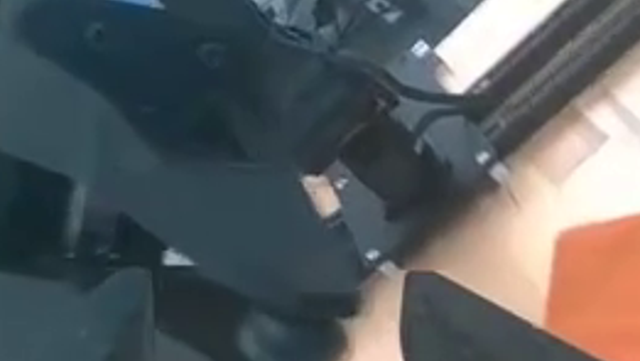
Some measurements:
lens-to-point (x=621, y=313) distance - 0.452 meters.
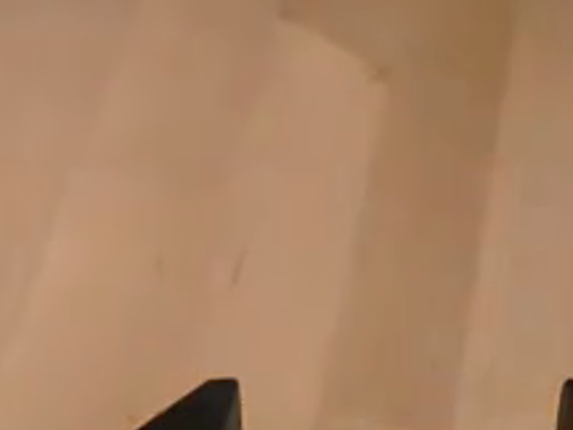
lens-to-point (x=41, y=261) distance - 0.254 meters.
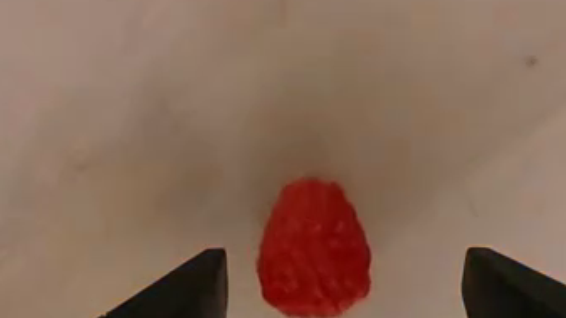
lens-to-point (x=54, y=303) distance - 0.134 meters.
